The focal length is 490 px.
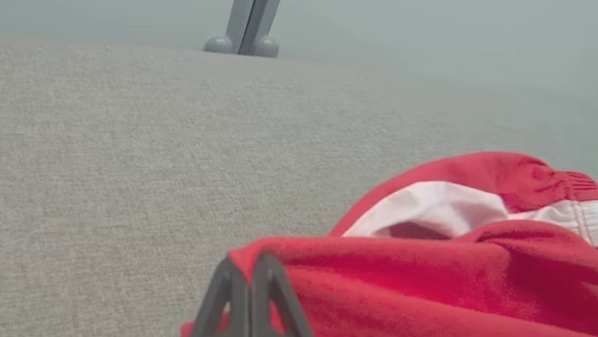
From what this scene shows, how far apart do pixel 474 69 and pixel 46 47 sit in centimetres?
81.4

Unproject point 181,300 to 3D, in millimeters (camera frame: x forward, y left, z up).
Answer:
(192, 47, -53)

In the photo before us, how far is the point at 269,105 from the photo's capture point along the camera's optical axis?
0.34 metres

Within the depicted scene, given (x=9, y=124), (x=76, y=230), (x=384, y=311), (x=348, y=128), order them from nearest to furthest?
(x=384, y=311), (x=76, y=230), (x=9, y=124), (x=348, y=128)

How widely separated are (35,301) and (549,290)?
0.679 feet

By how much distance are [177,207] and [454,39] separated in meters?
0.77

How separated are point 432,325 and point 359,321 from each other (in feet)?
0.09

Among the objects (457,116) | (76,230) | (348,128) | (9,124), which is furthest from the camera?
(457,116)

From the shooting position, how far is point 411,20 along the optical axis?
0.83m

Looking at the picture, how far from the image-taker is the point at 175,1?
636 mm

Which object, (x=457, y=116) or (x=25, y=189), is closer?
(x=25, y=189)

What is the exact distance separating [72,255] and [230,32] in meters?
0.56

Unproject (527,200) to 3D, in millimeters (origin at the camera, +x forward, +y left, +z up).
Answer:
(252, -113, -17)

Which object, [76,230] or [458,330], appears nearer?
[458,330]

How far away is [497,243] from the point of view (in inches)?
8.00

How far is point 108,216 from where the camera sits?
0.697 ft

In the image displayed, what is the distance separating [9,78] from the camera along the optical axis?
0.902ft

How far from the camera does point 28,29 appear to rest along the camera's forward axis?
571mm

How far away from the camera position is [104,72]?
1.036 feet

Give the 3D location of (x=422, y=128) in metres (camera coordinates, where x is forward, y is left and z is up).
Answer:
(0.385, -0.093, 0.029)

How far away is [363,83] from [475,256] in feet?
0.83

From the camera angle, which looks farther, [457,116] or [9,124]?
[457,116]

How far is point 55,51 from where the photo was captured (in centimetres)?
31.8
